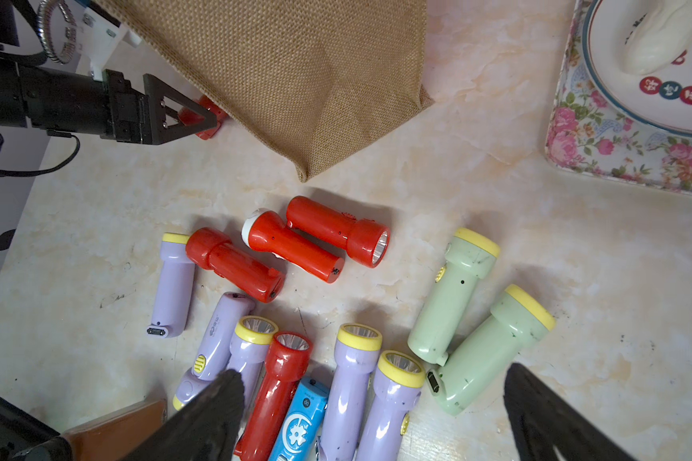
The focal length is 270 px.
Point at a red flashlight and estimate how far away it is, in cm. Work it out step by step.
Location: (286, 363)
Edge pixels: (257, 394), (289, 405)
Span in the image = √((289 − 257)² + (405 − 394)²) = 34 px
Physical span ≈ 3.5 cm
Depth = focal length × physical span / span in the image = 270 × 3.5 / 34 = 27.8 cm
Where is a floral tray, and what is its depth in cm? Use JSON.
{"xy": [597, 143], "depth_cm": 27.6}
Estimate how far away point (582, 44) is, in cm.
27.7
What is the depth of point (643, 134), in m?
0.27
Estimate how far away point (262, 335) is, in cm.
28.8
